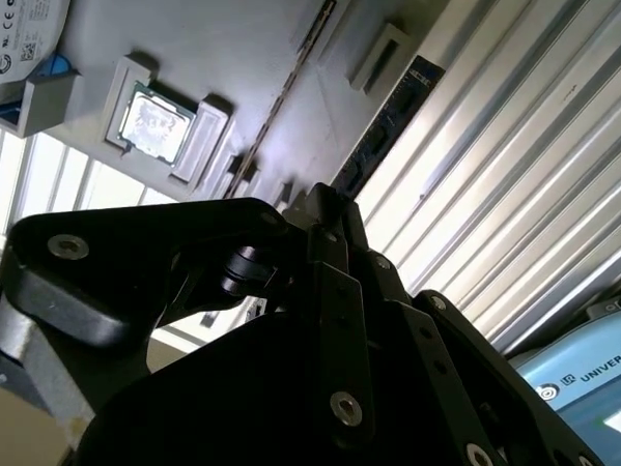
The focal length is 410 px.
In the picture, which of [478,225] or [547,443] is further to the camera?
[478,225]

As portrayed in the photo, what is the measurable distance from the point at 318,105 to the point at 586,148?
0.165 metres

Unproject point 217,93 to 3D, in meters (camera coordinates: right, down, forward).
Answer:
(-0.054, -0.080, 0.234)

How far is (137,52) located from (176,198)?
0.091m

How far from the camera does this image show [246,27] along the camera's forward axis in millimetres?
216

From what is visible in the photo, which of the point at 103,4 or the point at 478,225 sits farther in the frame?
the point at 478,225

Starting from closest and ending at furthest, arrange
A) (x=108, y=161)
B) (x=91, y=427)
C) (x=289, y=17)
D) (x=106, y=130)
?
(x=91, y=427)
(x=289, y=17)
(x=106, y=130)
(x=108, y=161)

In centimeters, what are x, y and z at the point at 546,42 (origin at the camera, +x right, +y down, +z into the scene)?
(12.8, -10.3, 21.9)

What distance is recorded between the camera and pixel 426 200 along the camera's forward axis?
0.268 metres

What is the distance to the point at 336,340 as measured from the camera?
2.98 inches

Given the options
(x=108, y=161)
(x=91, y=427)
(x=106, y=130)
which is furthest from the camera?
(x=108, y=161)

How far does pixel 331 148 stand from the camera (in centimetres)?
24.8

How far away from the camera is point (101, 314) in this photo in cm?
6.6

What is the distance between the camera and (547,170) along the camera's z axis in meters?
0.254

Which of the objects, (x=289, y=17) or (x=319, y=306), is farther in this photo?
(x=289, y=17)

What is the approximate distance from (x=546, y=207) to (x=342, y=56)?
165mm

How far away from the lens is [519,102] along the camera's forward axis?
234 millimetres

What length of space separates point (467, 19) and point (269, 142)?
0.128 m

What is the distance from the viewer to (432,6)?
0.208m

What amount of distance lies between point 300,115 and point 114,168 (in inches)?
4.92

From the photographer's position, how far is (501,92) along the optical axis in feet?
0.763

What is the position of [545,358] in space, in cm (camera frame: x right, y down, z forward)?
(16.5, 8.8, 28.6)

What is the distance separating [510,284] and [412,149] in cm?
13.0
